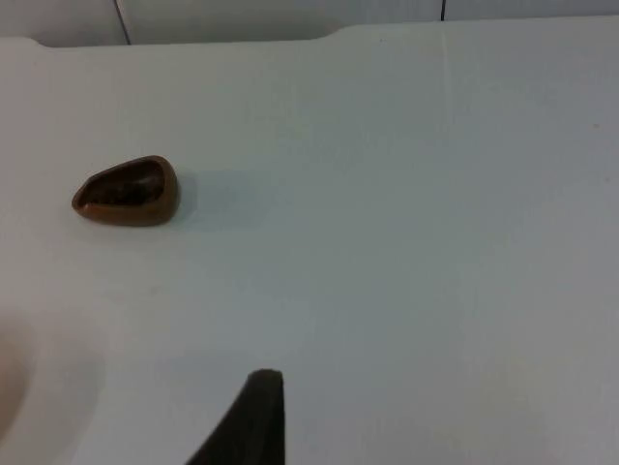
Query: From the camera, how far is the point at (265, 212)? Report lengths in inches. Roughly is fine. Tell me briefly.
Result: I'd estimate 21 inches.
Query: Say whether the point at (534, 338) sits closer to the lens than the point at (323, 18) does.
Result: yes
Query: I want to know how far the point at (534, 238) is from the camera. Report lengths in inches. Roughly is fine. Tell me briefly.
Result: The depth is 19 inches.
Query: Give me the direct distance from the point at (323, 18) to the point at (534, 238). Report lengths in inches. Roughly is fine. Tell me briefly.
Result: I'd say 16 inches.
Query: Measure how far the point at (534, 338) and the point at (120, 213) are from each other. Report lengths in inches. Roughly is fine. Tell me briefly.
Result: ~14 inches
